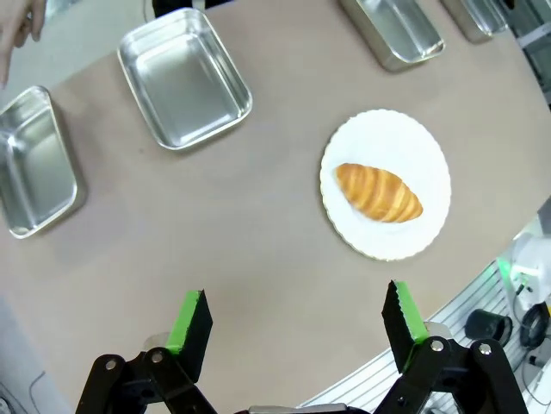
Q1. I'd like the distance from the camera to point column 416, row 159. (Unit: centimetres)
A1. Its depth is about 44.8 centimetres.

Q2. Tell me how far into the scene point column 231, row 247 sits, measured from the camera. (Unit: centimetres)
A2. It's 40.6 centimetres away.

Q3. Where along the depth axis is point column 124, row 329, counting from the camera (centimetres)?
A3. About 37.6 centimetres from the camera.

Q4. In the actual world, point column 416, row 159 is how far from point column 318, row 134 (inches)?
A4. Straight line: 6.3 inches.

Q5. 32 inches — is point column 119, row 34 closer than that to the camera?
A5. no

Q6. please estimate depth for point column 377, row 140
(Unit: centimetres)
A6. Close to 43.7 centimetres.

